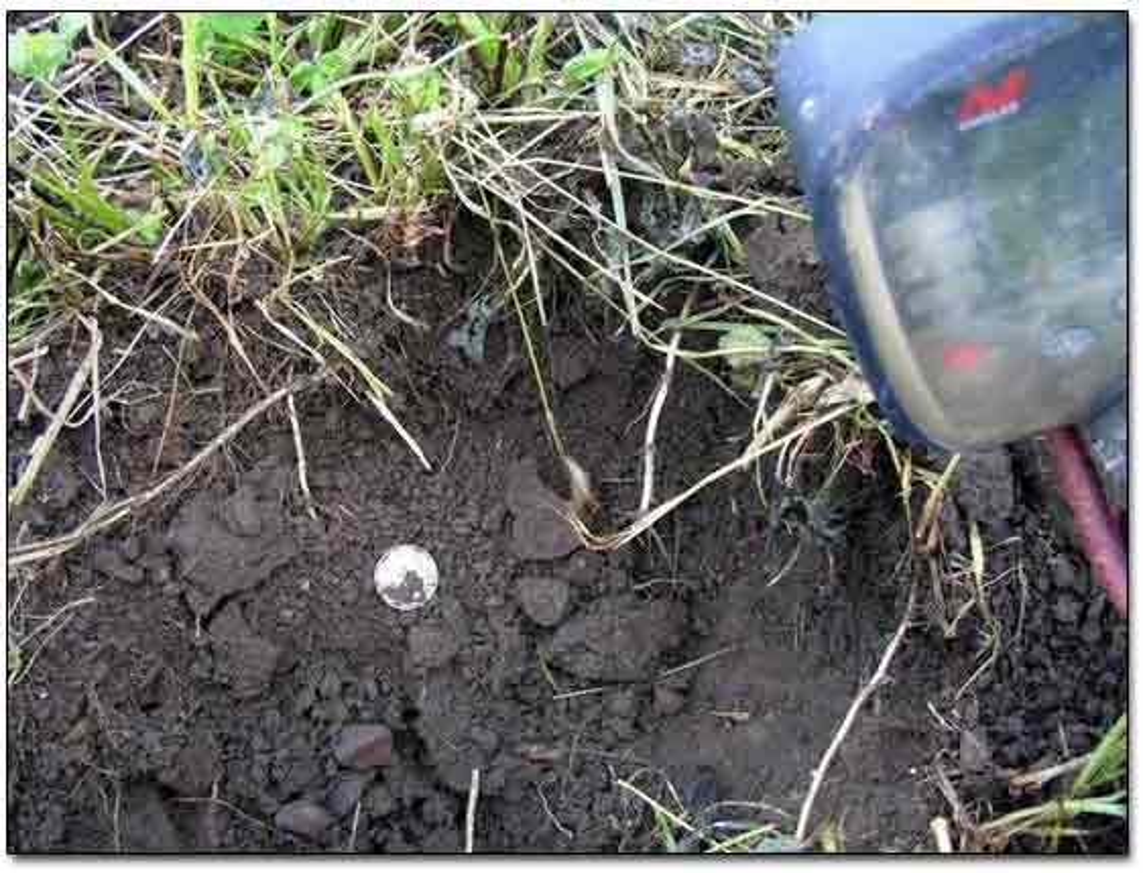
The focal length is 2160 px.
Lengthwise, the small stone in soil at (537, 517) comes in at around 3 centimeters.
Side to side, the width of the silver coin at (405, 576) is about 2 centimeters.
